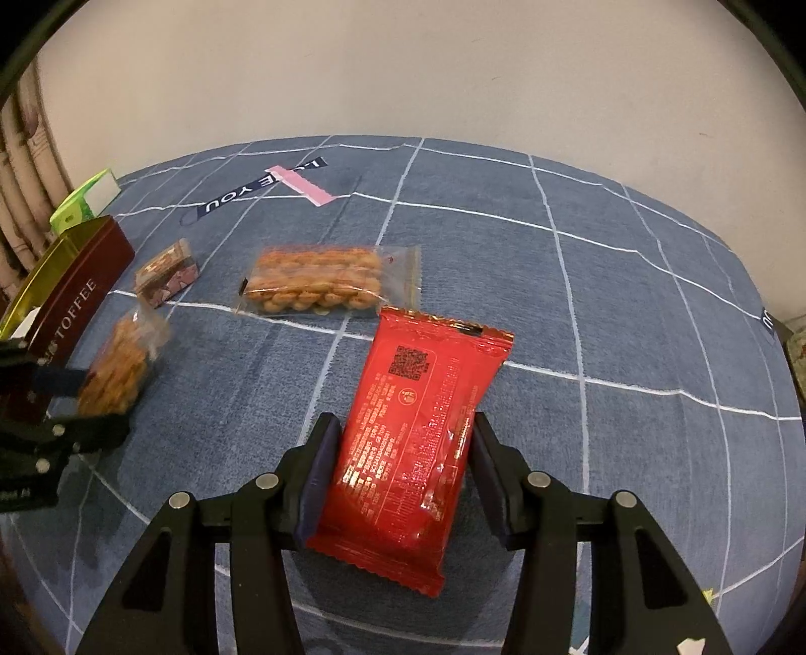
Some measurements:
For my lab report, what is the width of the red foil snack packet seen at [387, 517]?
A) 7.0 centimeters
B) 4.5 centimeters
B) 4.5 centimeters

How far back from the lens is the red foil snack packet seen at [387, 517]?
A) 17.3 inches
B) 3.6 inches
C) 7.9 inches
B) 3.6 inches

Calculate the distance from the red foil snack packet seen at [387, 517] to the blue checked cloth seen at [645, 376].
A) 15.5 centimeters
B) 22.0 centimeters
A) 15.5 centimeters

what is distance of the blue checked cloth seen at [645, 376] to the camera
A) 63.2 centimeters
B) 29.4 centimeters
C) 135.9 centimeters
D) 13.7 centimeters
D) 13.7 centimeters

